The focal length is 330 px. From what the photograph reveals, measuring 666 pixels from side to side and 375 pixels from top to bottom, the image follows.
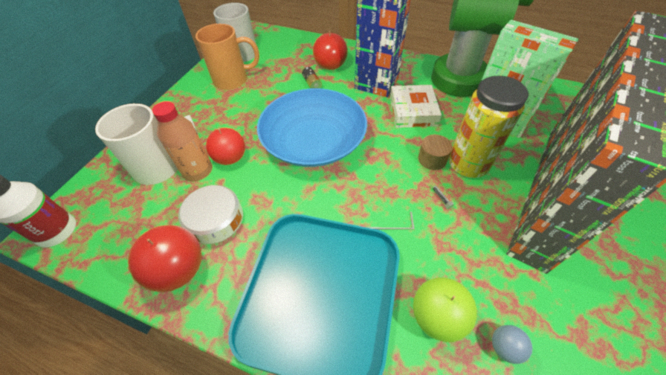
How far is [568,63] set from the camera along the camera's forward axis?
2136 millimetres

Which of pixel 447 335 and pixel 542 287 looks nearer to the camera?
pixel 447 335

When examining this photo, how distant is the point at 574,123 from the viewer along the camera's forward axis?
1.433ft

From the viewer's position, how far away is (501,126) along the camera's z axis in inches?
17.21

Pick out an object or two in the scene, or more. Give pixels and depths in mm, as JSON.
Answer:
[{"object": "battery", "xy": [311, 78], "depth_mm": 661}, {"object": "bowl", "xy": [311, 127], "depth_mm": 605}, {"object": "box", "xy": [415, 106], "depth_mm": 597}, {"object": "mug", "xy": [138, 146], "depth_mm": 477}]

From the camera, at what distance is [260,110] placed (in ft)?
2.11

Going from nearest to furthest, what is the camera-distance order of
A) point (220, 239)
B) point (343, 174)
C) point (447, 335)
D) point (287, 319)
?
1. point (447, 335)
2. point (287, 319)
3. point (220, 239)
4. point (343, 174)

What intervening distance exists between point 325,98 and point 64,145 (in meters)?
0.61

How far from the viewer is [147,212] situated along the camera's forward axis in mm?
506

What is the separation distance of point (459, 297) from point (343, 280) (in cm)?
14.6

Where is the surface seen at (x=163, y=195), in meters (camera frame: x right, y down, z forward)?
(-0.272, 0.013, 0.525)

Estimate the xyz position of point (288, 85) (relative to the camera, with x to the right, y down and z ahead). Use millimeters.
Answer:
(-95, -213, 689)

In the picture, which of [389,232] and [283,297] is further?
[389,232]

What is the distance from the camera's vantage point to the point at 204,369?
1.13 metres

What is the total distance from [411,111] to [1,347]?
1.63m

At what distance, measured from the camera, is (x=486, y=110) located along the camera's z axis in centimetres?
43.0

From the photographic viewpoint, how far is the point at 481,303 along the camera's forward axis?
41.2 cm

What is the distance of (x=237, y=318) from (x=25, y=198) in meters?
0.32
